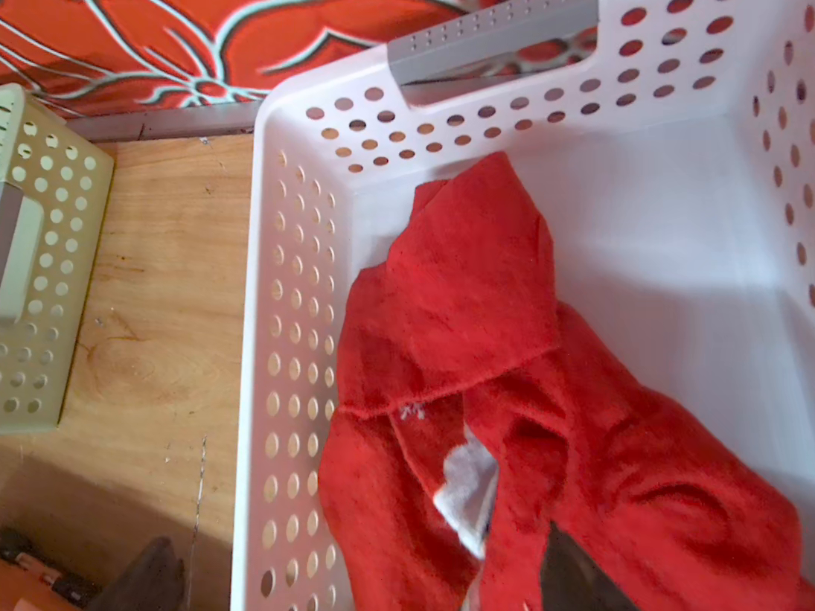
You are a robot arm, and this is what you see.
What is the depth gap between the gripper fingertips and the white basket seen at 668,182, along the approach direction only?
Around 16.1cm

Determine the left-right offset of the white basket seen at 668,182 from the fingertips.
Right: 13.8cm

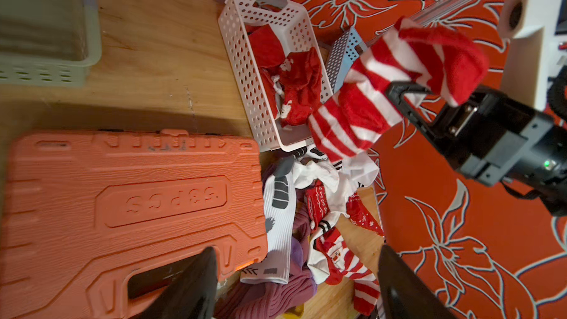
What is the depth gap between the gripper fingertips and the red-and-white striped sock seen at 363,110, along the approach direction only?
Around 15.0cm

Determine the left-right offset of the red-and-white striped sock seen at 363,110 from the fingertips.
Right: 7.2cm

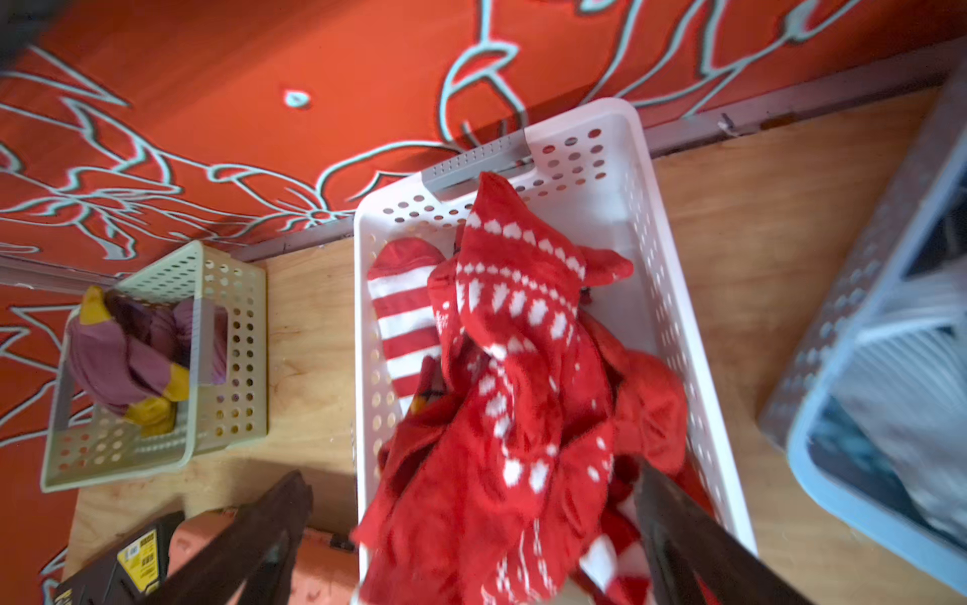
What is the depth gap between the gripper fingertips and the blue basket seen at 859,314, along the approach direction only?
Around 6.0cm

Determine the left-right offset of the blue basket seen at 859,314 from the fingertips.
Right: 15.9cm

